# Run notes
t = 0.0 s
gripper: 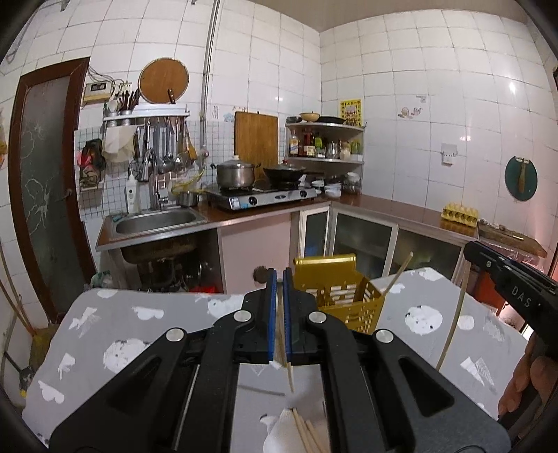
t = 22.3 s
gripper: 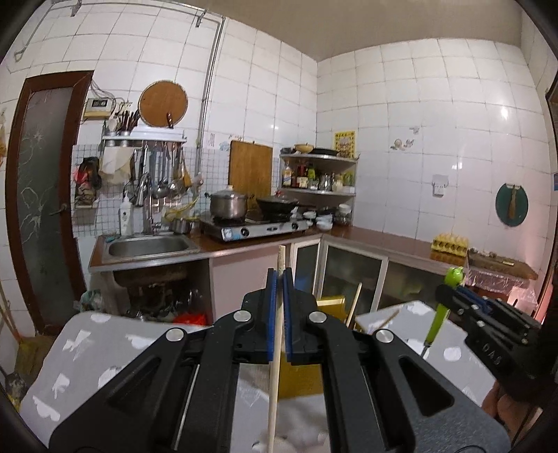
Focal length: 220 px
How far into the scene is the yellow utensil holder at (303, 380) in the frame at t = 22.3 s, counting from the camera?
Seen from the camera, the yellow utensil holder at (303, 380) in the frame at t = 22.3 s lies at a depth of 276 mm.
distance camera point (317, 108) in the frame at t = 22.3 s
The image puts point (317, 108) in the frame at t = 22.3 s at a depth of 2230 mm.
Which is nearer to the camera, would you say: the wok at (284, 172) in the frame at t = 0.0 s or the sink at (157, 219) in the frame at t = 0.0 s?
Weighing the wok at (284, 172) in the frame at t = 0.0 s against the sink at (157, 219) in the frame at t = 0.0 s for camera distance, the nearer is the sink.
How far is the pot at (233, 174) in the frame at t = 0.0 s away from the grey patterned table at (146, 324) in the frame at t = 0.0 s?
The direct distance between the pot at (233, 174) in the frame at t = 0.0 s and the grey patterned table at (146, 324) in the frame at t = 0.0 s works out to 1035 mm.
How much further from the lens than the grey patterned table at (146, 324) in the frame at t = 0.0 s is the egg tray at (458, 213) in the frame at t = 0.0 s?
The difference in camera distance, the egg tray at (458, 213) in the frame at t = 0.0 s minus the grey patterned table at (146, 324) in the frame at t = 0.0 s, is 741 mm.
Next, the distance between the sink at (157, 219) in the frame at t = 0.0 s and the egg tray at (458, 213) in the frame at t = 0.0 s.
The sink at (157, 219) in the frame at t = 0.0 s and the egg tray at (458, 213) in the frame at t = 0.0 s sit about 1902 mm from each other.
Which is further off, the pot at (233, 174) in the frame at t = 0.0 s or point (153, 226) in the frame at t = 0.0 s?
Depth comparison of the pot at (233, 174) in the frame at t = 0.0 s and point (153, 226) in the frame at t = 0.0 s: the farther is the pot at (233, 174) in the frame at t = 0.0 s.
